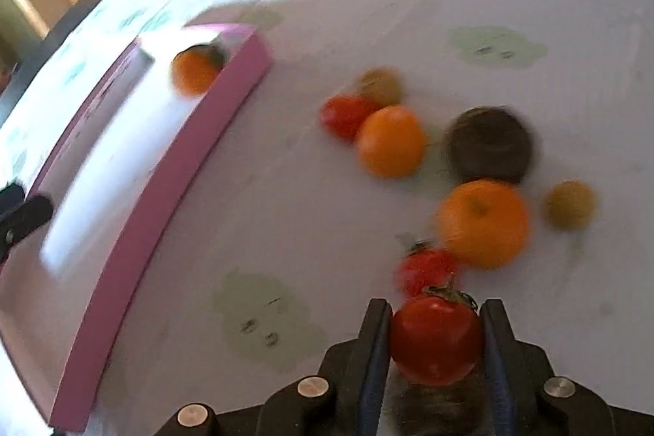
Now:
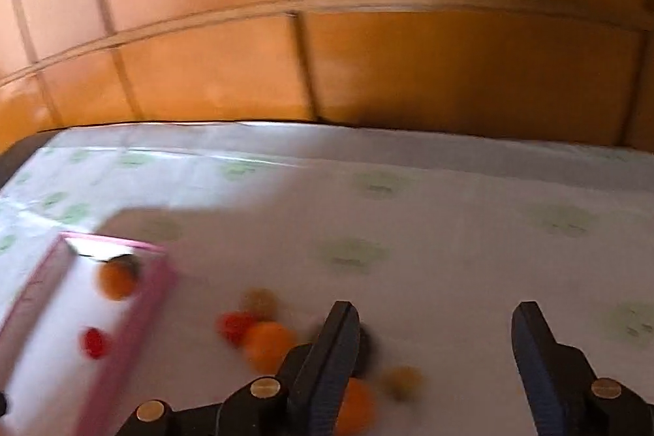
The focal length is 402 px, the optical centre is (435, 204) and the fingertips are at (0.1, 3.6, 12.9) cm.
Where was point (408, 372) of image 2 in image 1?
[581, 188]
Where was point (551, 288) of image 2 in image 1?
out of view
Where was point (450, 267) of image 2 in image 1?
[620, 78]
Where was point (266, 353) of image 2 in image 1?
[391, 143]
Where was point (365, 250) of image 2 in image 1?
[516, 43]
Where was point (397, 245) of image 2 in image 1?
[556, 42]
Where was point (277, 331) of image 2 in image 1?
[405, 120]
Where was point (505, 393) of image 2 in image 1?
out of view
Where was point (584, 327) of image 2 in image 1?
out of view
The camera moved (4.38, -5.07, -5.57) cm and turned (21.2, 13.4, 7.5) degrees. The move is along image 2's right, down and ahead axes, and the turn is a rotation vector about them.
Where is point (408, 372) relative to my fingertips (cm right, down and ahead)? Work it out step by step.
Same point in image 1: (581, 188)
Lens distortion: too large to triangulate
Estimated depth ≈ 23.8 cm
Right of the camera ≈ -1.7 cm
Down from the camera ≈ 10.6 cm
Offset = (right, down, depth) - fingertips = (-1.7, 10.6, 23.8) - (0.1, 3.6, 12.9) = (-1.8, 7.0, 10.9) cm
Between the fingers? no
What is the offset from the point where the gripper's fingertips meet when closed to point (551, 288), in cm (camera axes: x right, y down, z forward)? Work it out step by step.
Same point in image 1: out of view, so can't triangulate
Estimated depth ≈ 30.4 cm
Right of the camera ≈ 9.2 cm
Down from the camera ≈ 6.7 cm
Offset = (right, down, depth) - fingertips = (9.2, 6.7, 30.4) - (0.1, 3.6, 12.9) = (9.1, 3.1, 17.5) cm
Between the fingers? no
